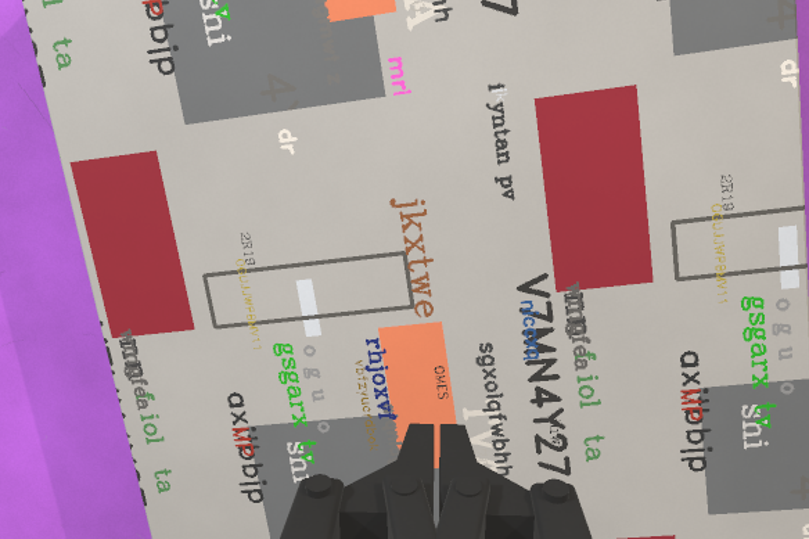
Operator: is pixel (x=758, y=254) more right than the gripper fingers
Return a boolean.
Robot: True
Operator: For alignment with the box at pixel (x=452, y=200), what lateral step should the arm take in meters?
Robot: Right 0.004 m.
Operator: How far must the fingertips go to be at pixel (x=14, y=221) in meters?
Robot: 0.202 m.
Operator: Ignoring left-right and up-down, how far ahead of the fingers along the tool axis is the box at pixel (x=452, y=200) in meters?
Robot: 0.094 m.
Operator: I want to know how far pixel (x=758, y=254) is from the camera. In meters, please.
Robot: 0.233 m.
